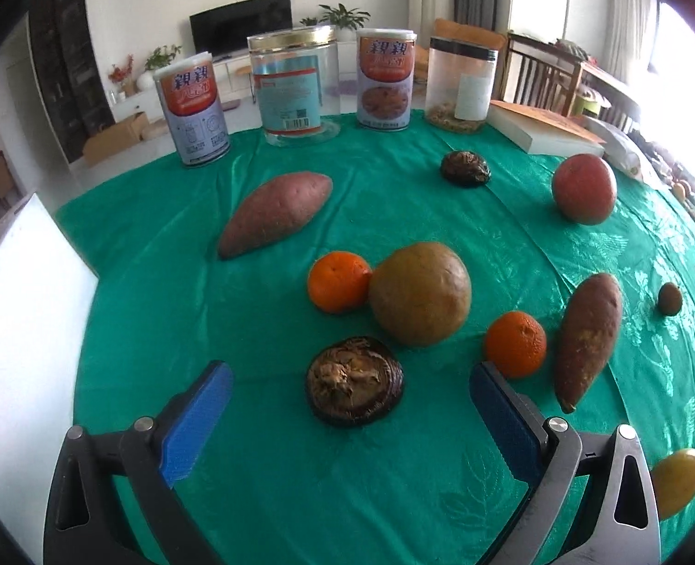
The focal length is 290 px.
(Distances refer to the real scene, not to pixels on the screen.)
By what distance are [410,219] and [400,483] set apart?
0.169 metres

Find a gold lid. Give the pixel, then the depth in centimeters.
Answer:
(292, 39), 19.2 centimeters

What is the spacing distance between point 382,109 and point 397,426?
30.2 centimetres

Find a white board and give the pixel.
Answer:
(26, 345)

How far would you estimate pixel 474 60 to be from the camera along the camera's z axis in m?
0.226

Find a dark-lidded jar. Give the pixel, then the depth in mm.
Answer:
(460,85), 257 mm

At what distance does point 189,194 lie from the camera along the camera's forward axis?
23.6 centimetres

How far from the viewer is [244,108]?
72.31 inches

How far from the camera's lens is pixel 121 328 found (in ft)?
0.494

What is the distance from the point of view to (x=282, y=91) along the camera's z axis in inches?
8.91

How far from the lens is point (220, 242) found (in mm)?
176

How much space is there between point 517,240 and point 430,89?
0.236 meters

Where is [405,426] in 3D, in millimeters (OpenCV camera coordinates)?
(27, 67, 119)

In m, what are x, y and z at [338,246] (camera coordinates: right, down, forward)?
(-0.006, -0.024, 0.187)

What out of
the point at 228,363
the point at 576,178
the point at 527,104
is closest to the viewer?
the point at 228,363

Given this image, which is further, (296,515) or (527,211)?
(527,211)

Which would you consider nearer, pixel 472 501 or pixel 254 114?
pixel 472 501

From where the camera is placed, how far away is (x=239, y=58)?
1.701 metres

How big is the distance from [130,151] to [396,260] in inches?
102.61

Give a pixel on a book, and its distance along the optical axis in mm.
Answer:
(539, 128), 275 mm

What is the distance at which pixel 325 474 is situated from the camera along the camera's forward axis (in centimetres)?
10.6
